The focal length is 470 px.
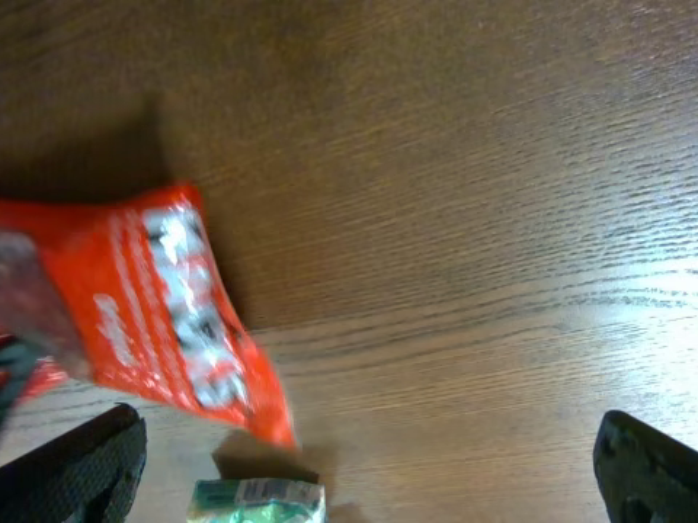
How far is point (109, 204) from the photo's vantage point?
0.203 meters

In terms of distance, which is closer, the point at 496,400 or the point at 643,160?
the point at 643,160

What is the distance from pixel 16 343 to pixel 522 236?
0.740 feet

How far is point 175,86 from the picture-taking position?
175 millimetres

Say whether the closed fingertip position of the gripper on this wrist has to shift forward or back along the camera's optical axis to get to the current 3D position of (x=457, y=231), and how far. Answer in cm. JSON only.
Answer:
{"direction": "forward", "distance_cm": 8.8}

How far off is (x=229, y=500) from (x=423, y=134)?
218 mm

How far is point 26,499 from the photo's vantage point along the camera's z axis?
6.5 centimetres

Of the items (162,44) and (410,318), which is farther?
(410,318)

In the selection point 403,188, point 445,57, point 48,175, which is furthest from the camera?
point 48,175

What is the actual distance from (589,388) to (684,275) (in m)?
0.064

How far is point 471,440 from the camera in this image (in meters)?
0.234

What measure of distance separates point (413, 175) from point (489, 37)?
0.052 metres

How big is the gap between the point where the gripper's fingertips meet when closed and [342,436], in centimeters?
16.4

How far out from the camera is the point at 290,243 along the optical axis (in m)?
0.198

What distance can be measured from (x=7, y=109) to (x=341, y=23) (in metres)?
0.139

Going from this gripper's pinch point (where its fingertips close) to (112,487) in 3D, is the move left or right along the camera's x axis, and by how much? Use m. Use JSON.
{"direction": "left", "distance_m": 0.046}

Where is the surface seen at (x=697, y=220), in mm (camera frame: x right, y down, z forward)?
(127, -15, 165)

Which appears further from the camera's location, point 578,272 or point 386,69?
point 578,272

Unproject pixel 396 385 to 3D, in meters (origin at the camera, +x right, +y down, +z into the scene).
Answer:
(0.023, 0.059, 0.225)

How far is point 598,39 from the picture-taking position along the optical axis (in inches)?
5.68

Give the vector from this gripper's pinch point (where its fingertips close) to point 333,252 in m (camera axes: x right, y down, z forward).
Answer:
(-0.010, -0.038, 0.101)

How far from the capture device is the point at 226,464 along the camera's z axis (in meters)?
0.274

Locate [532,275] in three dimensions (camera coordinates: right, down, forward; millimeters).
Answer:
(74, 6, 186)

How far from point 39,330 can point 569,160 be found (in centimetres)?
23.0

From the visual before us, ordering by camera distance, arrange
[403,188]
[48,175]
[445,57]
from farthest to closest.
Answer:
[48,175] → [403,188] → [445,57]

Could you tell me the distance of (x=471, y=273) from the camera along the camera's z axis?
0.190 m

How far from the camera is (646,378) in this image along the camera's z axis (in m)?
0.200
